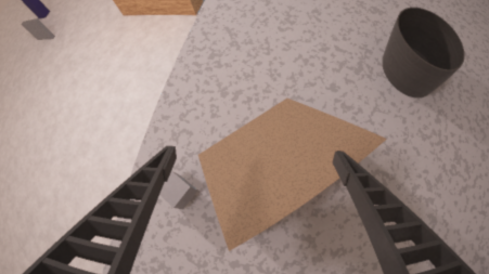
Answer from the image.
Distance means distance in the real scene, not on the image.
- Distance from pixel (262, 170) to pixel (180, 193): 11 cm
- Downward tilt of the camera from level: 70°
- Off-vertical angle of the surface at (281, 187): 44°
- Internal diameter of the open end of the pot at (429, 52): 11 cm
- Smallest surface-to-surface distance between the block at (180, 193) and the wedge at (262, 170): 2 cm
